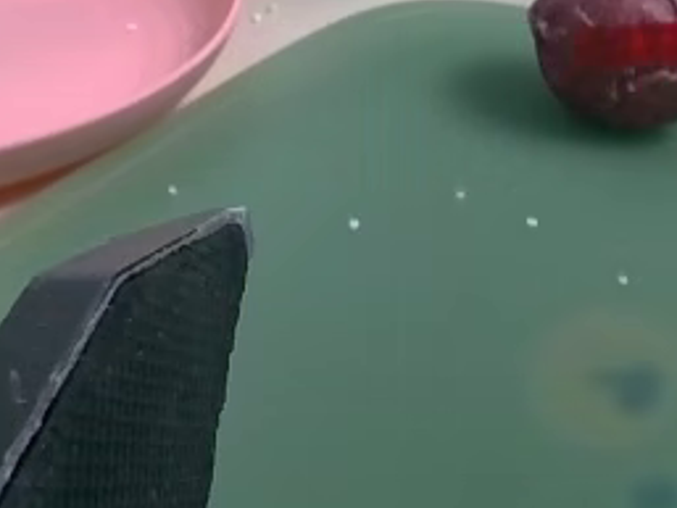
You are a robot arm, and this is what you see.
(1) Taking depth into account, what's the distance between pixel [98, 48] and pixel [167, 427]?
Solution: 27.5 cm
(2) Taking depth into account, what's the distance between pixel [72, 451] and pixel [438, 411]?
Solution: 16.2 cm
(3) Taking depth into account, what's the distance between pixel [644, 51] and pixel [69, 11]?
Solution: 19.2 cm
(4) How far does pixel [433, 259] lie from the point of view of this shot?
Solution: 26.6 cm
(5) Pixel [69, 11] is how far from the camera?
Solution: 35.9 cm
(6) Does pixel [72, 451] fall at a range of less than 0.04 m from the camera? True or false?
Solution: false
